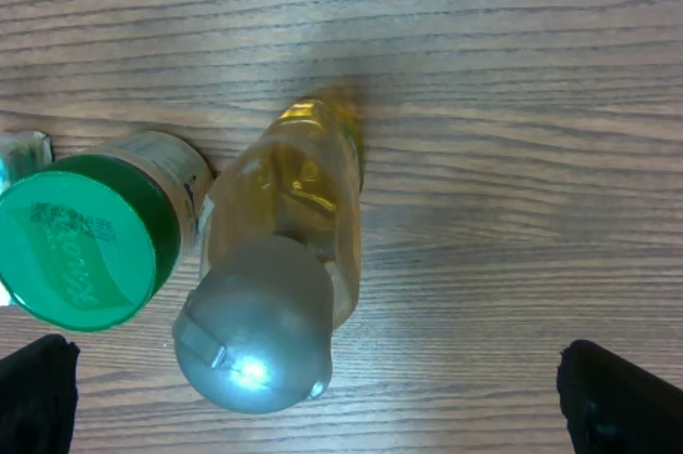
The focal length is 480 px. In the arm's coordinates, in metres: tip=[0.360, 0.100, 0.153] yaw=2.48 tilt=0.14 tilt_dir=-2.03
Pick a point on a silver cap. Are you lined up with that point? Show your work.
Silver cap: pixel (254, 322)
Spot straight below the gripper: (328, 362)
Offset right in the image: about -0.014 m
Offset up in the image: about 0.012 m
Image right, in the arm's axes = (cos(yaw), sin(yaw)) = (cos(2.48), sin(2.48)) = (-0.789, 0.614)
Image up, in the arm's axes = (-sin(yaw), cos(yaw)) = (-0.614, -0.789)
Move = offset right * image right + offset up * image up = -0.014 * (-0.789, 0.614) + 0.012 * (-0.614, -0.789) = (0.004, -0.018) m
New position = tip + move = (0.360, 0.100) + (0.004, -0.018) = (0.364, 0.082) m
Length of the move = sqrt(0.004^2 + (-0.018)^2) = 0.018 m
Lined up (within 0.02 m)? 0.018 < 0.02, so yes
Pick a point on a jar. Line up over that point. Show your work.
Jar: pixel (82, 242)
Spot straight below the gripper: (328, 362)
Offset right in the image: about -0.094 m
Offset up in the image: about -0.010 m (as if seen from straight overhead; perspective puts the point's pixel above the landing spot)
Image right, in the arm's axes = (cos(yaw), sin(yaw)) = (cos(2.48), sin(2.48)) = (-0.789, 0.614)
Image up, in the arm's axes = (-sin(yaw), cos(yaw)) = (-0.614, -0.789)
Move = offset right * image right + offset up * image up = -0.094 * (-0.789, 0.614) + (-0.010) * (-0.614, -0.789) = (0.080, -0.050) m
New position = tip + move = (0.360, 0.100) + (0.080, -0.050) = (0.440, 0.050) m
Length of the move = sqrt(0.080^2 + (-0.050)^2) = 0.094 m
Already lined up (within 0.02 m)? 0.094 >= 0.02, so no
